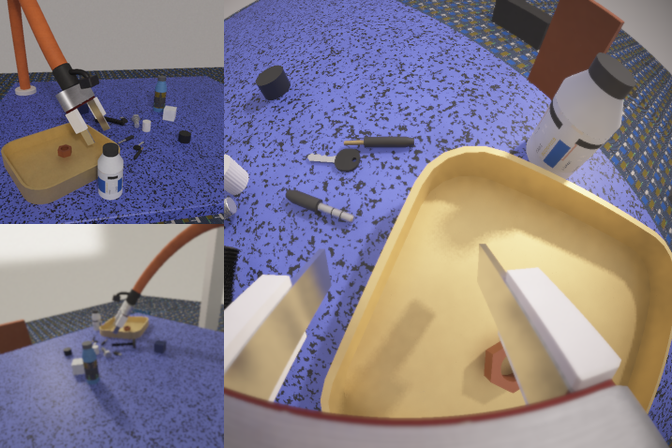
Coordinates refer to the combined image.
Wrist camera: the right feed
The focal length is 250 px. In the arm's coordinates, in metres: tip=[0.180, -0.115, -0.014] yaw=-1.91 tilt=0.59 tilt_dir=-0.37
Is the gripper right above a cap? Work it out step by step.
Cap: pixel (229, 174)
Where the gripper would land: (404, 273)
Gap right in the picture ≈ -0.144 m
Gap up in the picture ≈ 0.075 m
Picture right, in the arm's axes = (cos(yaw), sin(yaw)) = (cos(-1.91), sin(-1.91)) = (-0.333, -0.943)
Picture up, in the arm's axes = (-sin(yaw), cos(yaw)) = (0.943, -0.333)
Move = gap right × picture right + gap up × picture up = -0.144 × (-0.333, -0.943) + 0.075 × (0.943, -0.333) = (0.119, 0.111) m
Target = tip + move = (0.180, -0.115) + (0.119, 0.111) = (0.299, -0.004) m
Length of the move = √(0.119² + 0.111²) = 0.163 m
Lined up (within 0.02 m)? 0.163 ≥ 0.02, so no
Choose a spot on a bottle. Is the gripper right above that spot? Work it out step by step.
Bottle: pixel (580, 116)
Where the gripper would land: (404, 273)
Gap right in the picture ≈ 0.113 m
Gap up in the picture ≈ 0.079 m
Picture right, in the arm's axes = (cos(yaw), sin(yaw)) = (cos(-1.91), sin(-1.91)) = (-0.333, -0.943)
Picture up, in the arm's axes = (-sin(yaw), cos(yaw)) = (0.943, -0.333)
Move = gap right × picture right + gap up × picture up = 0.113 × (-0.333, -0.943) + 0.079 × (0.943, -0.333) = (0.037, -0.133) m
Target = tip + move = (0.180, -0.115) + (0.037, -0.133) = (0.217, -0.248) m
Length of the move = √(0.037² + (-0.133)²) = 0.138 m
Lined up (within 0.02 m)? 0.138 ≥ 0.02, so no
